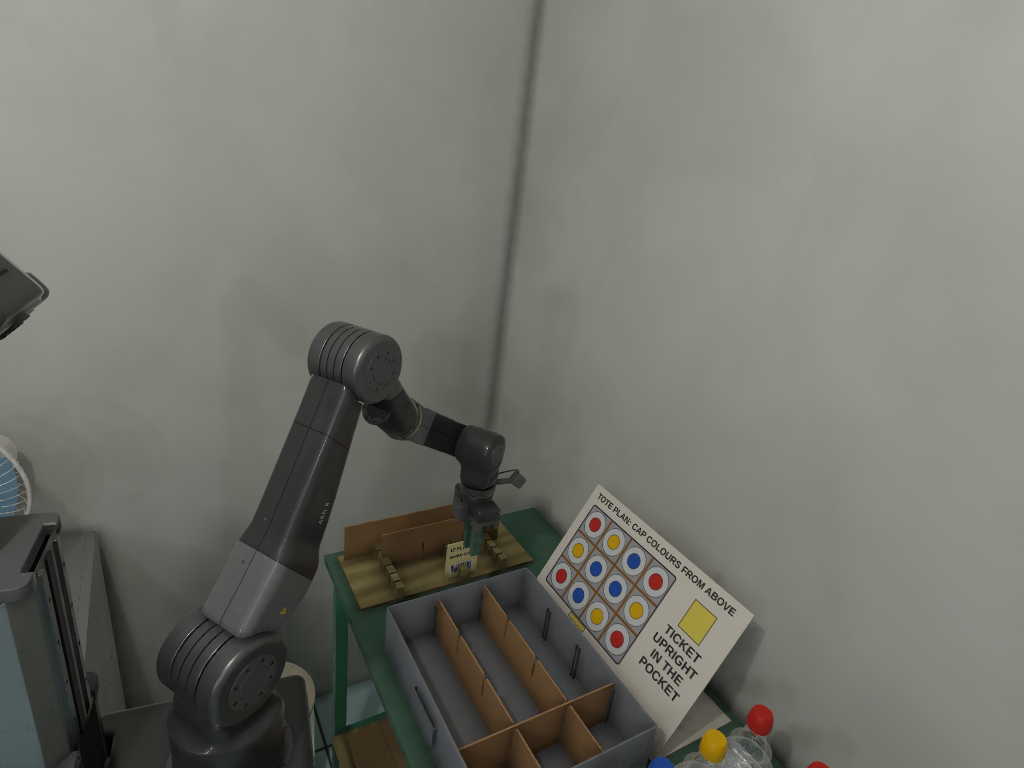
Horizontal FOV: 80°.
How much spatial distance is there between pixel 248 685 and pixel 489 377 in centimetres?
114.4

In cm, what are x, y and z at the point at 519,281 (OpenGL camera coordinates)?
(2.0, 27.9, -165.2)

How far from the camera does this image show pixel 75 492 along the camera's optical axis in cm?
136.4

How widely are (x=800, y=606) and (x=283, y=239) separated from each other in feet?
4.149

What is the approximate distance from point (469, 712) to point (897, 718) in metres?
0.660

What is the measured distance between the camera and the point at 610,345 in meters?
1.344

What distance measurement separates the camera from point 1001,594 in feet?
2.439

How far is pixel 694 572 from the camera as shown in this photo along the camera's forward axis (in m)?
1.085

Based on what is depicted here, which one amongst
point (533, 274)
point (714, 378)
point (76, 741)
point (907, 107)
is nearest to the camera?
point (76, 741)

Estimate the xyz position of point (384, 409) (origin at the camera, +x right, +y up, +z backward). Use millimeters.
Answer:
(-195, -39, -930)

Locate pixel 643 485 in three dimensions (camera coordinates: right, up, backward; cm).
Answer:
(28.0, -21.6, -129.3)

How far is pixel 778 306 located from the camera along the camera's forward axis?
3.191 feet

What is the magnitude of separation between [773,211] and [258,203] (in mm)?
1038

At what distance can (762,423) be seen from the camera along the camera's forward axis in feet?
3.345

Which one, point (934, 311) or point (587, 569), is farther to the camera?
point (587, 569)

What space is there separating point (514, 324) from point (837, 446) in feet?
3.146

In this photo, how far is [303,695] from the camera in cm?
97.8

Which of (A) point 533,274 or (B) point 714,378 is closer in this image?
(B) point 714,378

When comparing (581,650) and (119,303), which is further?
(119,303)

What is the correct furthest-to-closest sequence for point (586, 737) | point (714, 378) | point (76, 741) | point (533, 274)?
point (533, 274), point (714, 378), point (586, 737), point (76, 741)

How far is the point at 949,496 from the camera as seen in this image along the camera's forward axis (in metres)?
0.783

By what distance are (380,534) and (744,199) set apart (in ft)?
3.363

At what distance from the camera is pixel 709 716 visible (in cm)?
110.9
